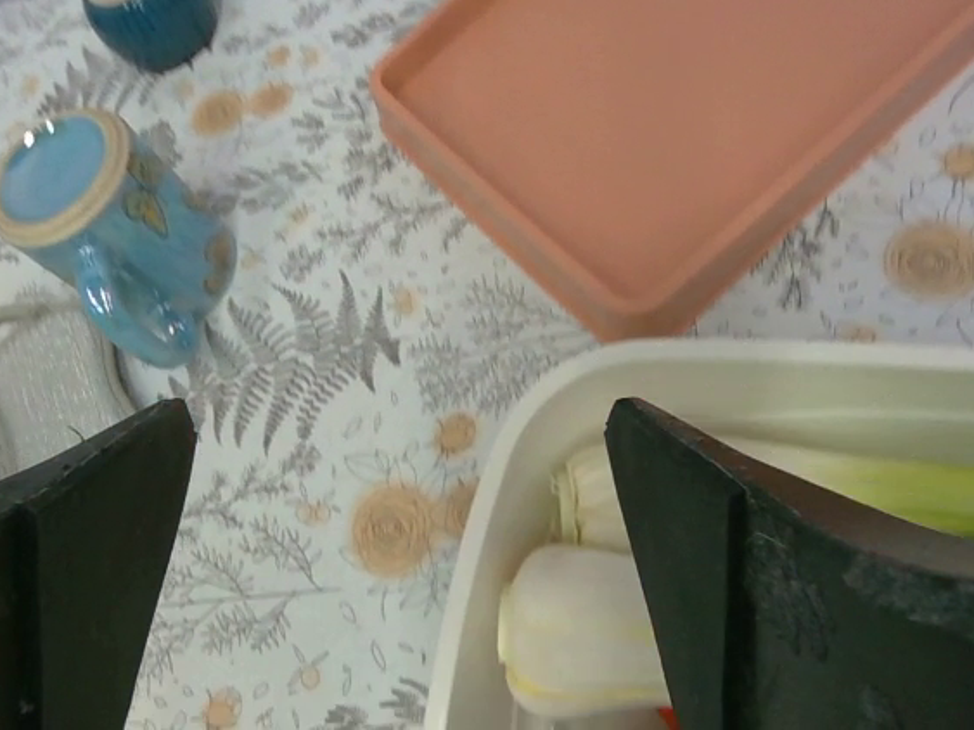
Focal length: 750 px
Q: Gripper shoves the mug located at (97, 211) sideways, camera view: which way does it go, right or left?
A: left
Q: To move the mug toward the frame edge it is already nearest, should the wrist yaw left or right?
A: right
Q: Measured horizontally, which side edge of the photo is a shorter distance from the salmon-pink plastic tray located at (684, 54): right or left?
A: right
